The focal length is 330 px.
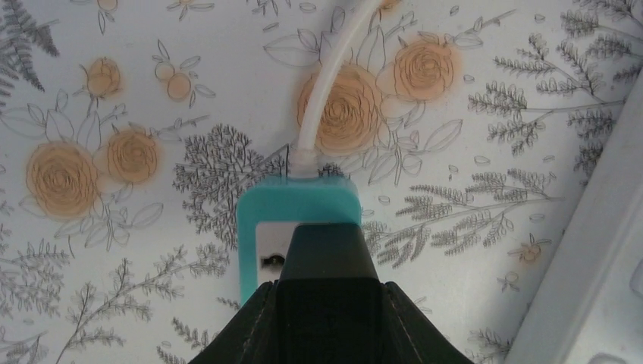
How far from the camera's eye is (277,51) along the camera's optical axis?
15.0cm

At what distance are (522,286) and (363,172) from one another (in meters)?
0.093

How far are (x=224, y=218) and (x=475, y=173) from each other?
121 millimetres

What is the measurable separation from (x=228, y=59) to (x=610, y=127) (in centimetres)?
17.3

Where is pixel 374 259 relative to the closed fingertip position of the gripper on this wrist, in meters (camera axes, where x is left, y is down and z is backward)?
(-0.023, 0.004, -0.064)

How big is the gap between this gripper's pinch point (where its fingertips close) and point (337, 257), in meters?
0.014

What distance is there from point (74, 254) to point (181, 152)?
0.083m

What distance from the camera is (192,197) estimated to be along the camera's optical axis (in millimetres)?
163

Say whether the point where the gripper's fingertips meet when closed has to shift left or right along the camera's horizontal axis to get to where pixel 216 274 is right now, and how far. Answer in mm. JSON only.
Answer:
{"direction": "left", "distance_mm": 56}

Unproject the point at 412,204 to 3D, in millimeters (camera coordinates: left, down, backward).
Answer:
(-42, 11, -154)

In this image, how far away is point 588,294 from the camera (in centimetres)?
12.4

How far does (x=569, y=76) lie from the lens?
141mm

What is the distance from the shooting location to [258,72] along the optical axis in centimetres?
15.2

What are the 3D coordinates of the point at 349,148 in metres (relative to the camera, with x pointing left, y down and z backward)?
(-0.013, -0.015, -0.153)

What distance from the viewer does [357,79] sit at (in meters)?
0.149

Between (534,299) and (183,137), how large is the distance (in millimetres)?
183

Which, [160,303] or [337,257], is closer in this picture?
[337,257]

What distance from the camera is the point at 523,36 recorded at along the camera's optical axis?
5.52 inches

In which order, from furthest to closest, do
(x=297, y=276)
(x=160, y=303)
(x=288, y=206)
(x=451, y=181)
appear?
(x=160, y=303) > (x=451, y=181) > (x=288, y=206) > (x=297, y=276)

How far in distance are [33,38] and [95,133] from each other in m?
0.054

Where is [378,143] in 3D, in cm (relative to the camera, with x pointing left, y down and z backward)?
(-2.6, -1.7, -15.2)

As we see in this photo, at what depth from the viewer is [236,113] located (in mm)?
155

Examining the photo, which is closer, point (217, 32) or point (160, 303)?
point (217, 32)

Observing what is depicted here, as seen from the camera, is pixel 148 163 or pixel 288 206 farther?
pixel 148 163

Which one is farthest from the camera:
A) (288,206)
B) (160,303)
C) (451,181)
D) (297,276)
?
(160,303)

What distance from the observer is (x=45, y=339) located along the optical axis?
0.593 feet

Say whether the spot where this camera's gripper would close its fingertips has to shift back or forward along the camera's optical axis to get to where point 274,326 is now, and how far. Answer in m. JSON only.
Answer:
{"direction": "back", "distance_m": 0.029}
